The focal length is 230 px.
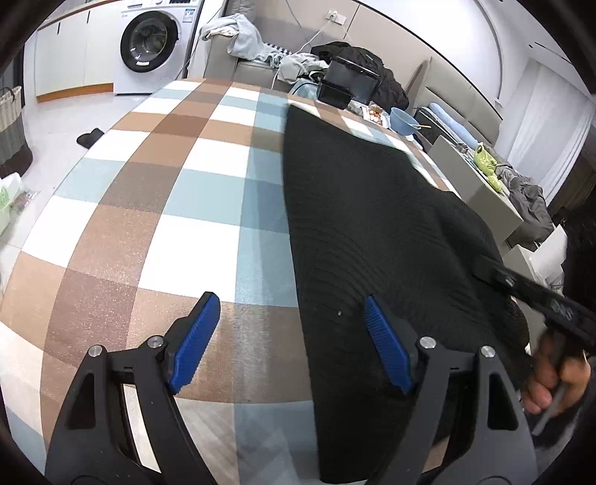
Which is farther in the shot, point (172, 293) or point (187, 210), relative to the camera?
point (187, 210)

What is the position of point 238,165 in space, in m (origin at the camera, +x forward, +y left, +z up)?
(0.249, 0.058, 0.079)

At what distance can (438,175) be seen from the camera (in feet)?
1.689

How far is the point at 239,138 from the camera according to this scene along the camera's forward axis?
291 millimetres

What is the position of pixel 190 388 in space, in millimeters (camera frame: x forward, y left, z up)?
(104, 59, -90)

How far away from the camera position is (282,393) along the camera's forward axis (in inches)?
4.73

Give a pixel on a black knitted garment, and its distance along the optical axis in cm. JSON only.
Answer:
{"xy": [365, 231], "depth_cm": 21.4}

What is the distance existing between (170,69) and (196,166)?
186.2cm

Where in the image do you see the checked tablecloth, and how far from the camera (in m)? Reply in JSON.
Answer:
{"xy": [157, 194], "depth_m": 0.187}

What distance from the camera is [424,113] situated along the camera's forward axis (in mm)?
2167

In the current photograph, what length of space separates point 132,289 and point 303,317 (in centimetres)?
12.1

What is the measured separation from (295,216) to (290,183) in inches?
1.66

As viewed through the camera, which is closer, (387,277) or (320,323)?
(320,323)

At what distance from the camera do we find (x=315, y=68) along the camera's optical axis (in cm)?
123.0

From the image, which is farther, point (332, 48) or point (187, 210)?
point (332, 48)

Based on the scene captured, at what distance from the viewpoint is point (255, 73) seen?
1.269 metres

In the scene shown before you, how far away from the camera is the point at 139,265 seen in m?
0.141

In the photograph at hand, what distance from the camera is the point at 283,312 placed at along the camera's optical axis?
0.519 feet

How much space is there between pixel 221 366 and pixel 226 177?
18.1cm
